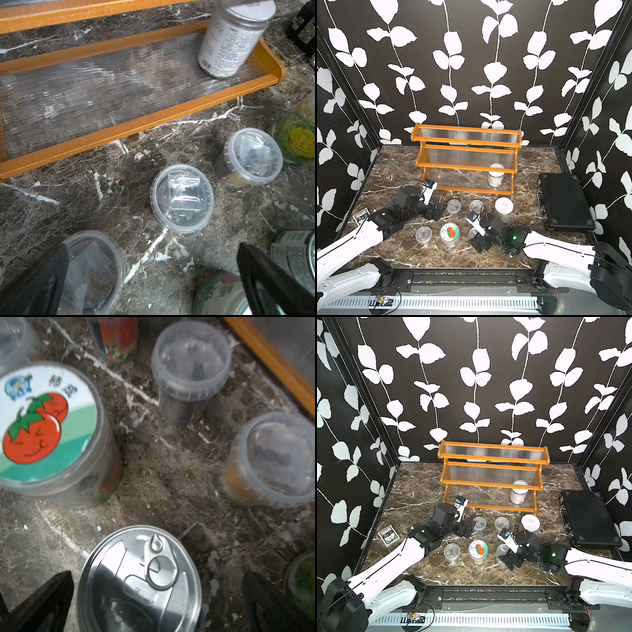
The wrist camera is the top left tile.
### Does the TCP fall short of the labelled can at 219,296 after 2 centimeters along its heading? Return a boolean.
true

### Is the labelled can at 219,296 leftward or rightward of the gripper?
right

### How far do you have to raise or lower the gripper, in its own frame, to point straight at the labelled can at 219,296?
10.2 centimeters down

